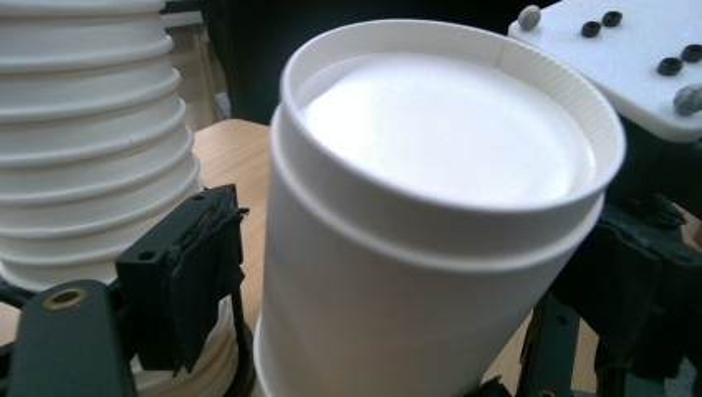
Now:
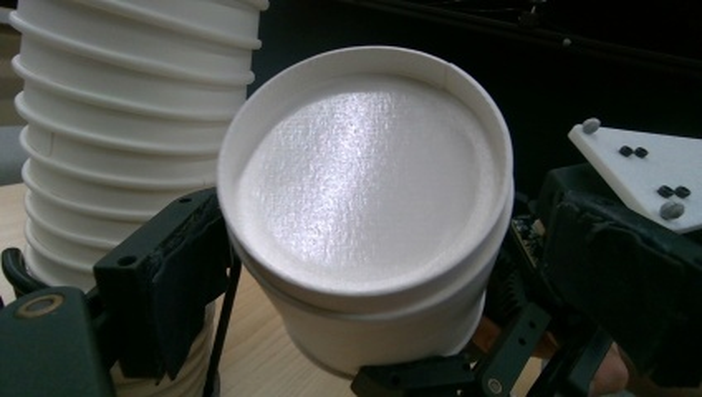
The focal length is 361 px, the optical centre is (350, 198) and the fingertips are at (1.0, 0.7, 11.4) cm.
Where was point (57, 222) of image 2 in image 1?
[3, 222]
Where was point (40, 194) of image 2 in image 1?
out of view
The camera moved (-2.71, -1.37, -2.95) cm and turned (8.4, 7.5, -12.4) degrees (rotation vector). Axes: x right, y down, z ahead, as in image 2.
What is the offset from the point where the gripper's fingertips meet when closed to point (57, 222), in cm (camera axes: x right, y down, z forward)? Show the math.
Same point in image 1: (3, 222)
Lens distortion: small
Corrected for the turn = (3, 222) rotated by (-8.4, -7.5, 12.4) degrees = (-106, 190)
Parallax in x = -106 - 57 = -163 px
Pixels from centre = -106 - 350 = -456 px
Depth = (focal length * move right - pixels from centre * move ahead) / parallax = (361 * (-2.71) - (-456) * (-2.95)) / (-163) = (-978.31 - 1345.2) / (-163) = -2323.51 / (-163) = 14.3 cm
Right of the camera ~ -11.8 cm
Down from the camera ~ 1.0 cm
From the fingertips = (right, down, depth) - fingertips = (-11.8, 1.0, 14.3) - (1.0, 0.7, 11.4) = (-12.8, 0.3, 2.9) cm
Between the fingers? no
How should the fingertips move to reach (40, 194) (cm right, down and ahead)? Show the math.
Same point in image 1: out of view, so can't triangulate
Depth by eye ~ 13.7 cm
Right of the camera = (x - centre x) * depth / focal length = (40 - 350) * 13.7 / 361 = -11.8 cm
Down from the camera = (y - centre y) * depth / focal length = (194 - 198) * 13.7 / 361 = -0.2 cm
From the fingertips = (right, down, depth) - fingertips = (-11.8, -0.2, 13.7) - (1.0, 0.7, 11.4) = (-12.8, -0.9, 2.3) cm
Between the fingers? no
